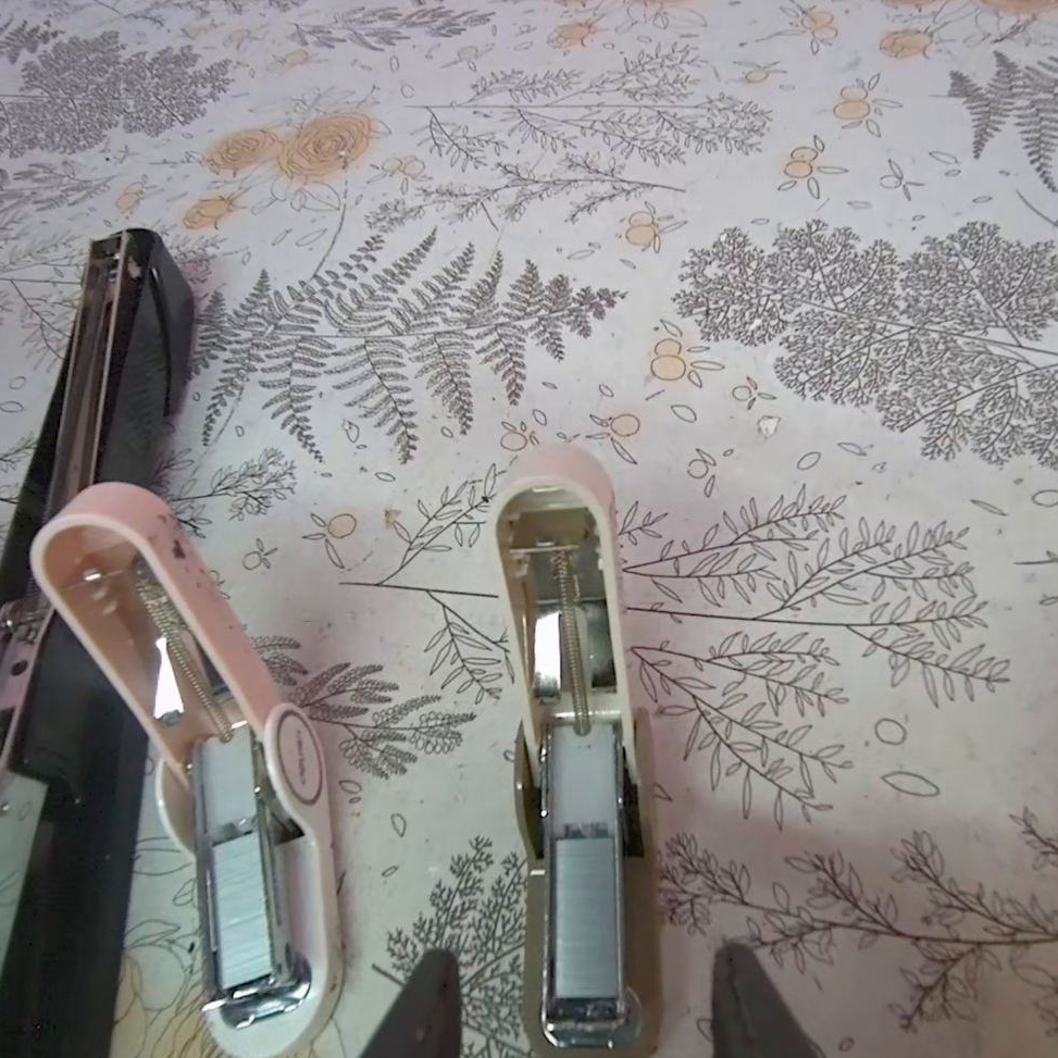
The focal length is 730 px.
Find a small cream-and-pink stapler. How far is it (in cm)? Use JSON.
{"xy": [123, 575], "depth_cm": 14.6}
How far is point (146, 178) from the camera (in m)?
0.323
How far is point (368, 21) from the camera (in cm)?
36.0
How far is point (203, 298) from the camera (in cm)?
27.7
